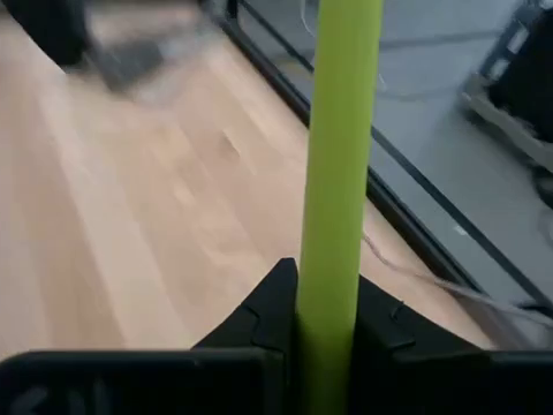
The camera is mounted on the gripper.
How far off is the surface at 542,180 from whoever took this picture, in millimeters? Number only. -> 1993
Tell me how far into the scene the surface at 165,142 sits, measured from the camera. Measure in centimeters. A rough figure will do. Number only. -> 44
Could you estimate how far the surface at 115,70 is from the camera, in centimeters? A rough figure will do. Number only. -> 49
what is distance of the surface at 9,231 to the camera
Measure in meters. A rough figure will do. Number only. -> 0.33
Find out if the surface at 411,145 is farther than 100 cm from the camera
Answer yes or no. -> Yes
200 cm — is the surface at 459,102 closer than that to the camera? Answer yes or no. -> No
